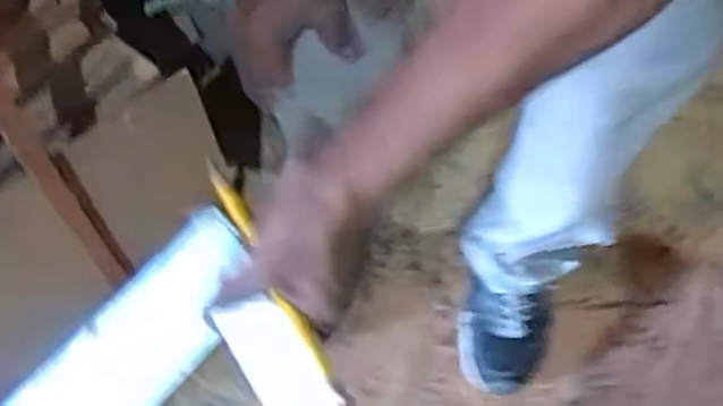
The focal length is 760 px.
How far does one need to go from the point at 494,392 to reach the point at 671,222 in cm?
37.4

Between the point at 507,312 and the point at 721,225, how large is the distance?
373mm

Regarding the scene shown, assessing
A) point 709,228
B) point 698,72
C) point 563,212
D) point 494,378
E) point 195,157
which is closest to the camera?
point 698,72

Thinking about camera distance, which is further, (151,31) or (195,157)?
(151,31)

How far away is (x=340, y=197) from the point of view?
1.342ft

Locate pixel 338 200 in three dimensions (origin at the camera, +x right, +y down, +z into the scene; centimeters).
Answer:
(-1.2, -0.2, 40.9)

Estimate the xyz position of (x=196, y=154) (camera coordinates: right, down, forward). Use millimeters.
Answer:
(-185, -54, 854)

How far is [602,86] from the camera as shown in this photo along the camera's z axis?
2.115 ft

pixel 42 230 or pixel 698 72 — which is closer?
pixel 698 72

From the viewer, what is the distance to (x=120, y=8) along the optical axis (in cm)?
95.6

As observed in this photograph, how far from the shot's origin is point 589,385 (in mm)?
1003

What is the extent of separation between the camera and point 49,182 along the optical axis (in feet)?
2.501

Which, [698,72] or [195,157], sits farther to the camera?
[195,157]

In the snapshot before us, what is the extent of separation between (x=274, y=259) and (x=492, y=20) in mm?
175

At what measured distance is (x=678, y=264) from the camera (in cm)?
107.2

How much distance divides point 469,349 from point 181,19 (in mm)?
575

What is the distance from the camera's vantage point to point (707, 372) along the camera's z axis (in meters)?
1.001

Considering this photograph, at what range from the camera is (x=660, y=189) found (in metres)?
1.121

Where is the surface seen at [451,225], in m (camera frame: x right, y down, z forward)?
(0.132, 0.032, 1.112)

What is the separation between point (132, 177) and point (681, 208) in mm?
772

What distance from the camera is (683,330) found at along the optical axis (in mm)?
1028

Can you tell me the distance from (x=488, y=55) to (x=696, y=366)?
801 millimetres

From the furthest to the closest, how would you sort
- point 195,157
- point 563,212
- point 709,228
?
point 709,228 > point 195,157 > point 563,212
